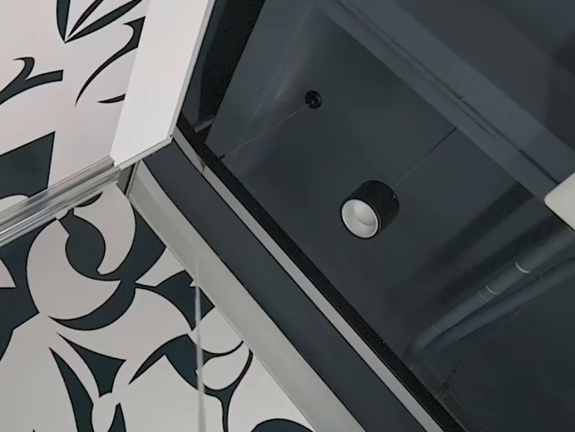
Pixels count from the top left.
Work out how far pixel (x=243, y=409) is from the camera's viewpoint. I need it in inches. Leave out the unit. 33.5
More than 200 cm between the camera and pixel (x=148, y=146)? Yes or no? no
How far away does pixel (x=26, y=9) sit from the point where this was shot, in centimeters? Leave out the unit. 54.4
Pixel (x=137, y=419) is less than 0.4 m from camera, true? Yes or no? no
